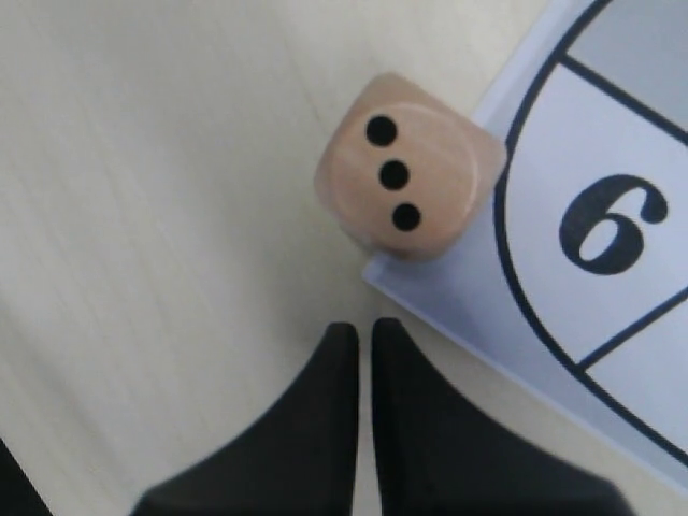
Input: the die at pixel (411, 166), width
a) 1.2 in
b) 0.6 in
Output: a)
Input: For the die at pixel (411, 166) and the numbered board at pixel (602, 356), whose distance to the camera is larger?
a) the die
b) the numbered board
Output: b)
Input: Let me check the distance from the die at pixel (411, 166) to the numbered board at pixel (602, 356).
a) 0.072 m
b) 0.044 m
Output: a)
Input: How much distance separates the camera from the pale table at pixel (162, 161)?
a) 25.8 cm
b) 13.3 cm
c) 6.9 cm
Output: b)
